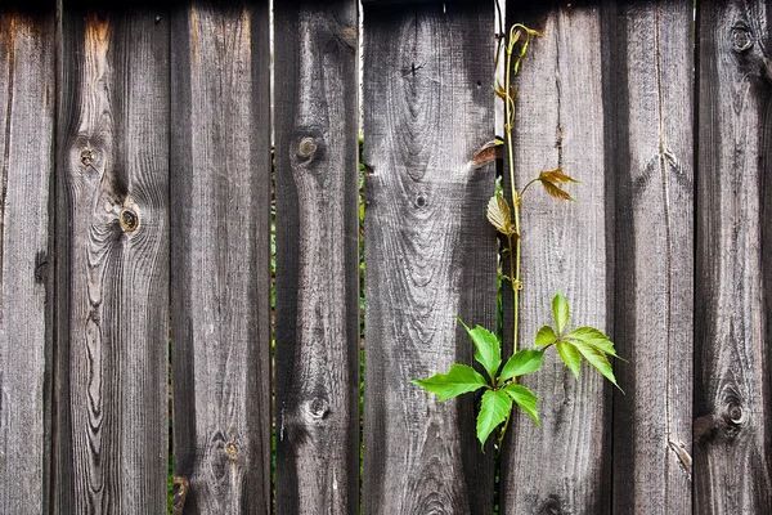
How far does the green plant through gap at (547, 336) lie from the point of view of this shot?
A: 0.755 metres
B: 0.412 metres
A
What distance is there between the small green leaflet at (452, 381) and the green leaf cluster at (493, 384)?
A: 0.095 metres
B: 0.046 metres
B
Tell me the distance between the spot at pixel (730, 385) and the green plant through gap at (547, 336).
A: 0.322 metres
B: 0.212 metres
B
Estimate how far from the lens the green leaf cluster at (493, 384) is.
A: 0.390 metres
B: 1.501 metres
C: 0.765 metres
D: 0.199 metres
C
